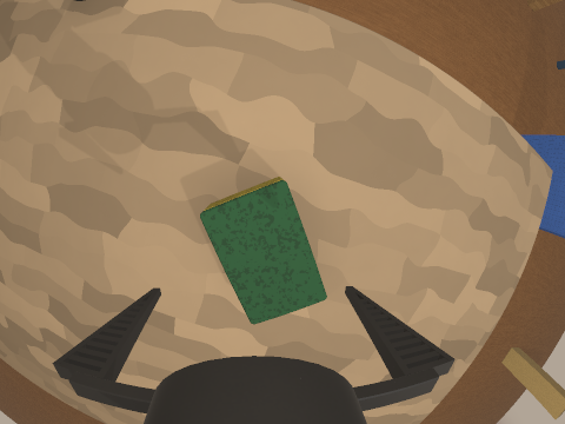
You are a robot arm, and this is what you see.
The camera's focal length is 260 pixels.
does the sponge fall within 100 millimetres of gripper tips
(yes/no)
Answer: Yes.
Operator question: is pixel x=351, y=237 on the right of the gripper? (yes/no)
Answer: Yes.
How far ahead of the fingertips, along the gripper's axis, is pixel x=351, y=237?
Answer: Estimated 100 millimetres.
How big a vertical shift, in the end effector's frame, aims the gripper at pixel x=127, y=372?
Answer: That's 203 millimetres down, gripper frame.
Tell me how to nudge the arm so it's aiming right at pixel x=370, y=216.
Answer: Jog 111 millimetres to the right and 17 millimetres up.
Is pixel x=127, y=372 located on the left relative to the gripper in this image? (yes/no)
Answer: Yes.
